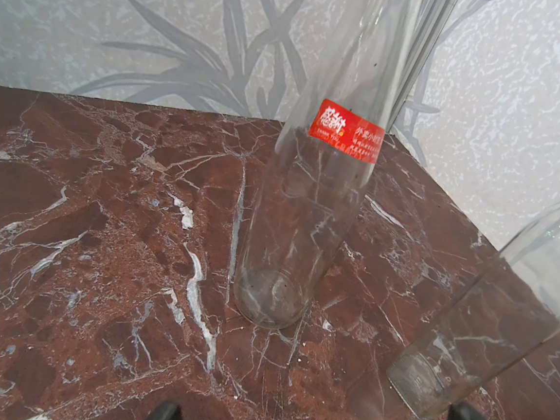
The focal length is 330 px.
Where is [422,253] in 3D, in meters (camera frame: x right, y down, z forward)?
(0.201, 0.058, 0.439)

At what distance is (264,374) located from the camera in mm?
266

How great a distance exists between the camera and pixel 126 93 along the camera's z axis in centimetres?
55.4

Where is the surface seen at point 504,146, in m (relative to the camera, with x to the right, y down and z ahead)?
(0.375, -0.098, 0.516)

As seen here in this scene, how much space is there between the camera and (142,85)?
0.56 metres

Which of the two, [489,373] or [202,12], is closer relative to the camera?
[489,373]

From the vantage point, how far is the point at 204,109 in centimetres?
60.9

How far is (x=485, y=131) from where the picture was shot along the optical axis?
1.791ft

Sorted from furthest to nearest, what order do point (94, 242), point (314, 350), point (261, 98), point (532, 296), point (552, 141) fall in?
point (261, 98) > point (552, 141) > point (94, 242) > point (314, 350) > point (532, 296)

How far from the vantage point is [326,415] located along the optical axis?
0.25 meters

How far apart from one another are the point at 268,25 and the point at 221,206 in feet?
1.06

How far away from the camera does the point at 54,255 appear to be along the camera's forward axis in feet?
0.98

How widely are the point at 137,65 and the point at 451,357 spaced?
0.55 m

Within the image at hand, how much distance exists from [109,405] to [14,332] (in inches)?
3.36

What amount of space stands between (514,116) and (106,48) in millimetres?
630

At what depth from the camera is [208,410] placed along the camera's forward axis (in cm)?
23.8

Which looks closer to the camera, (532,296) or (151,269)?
(532,296)

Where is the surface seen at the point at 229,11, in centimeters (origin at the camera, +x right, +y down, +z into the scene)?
(-7.3, -28.0, 52.8)

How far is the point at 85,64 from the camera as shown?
0.52m

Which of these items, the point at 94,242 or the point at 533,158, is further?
the point at 533,158

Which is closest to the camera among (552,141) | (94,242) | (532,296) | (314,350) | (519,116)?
(532,296)

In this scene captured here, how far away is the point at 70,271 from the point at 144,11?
36.9 centimetres

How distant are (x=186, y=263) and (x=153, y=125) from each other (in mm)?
227
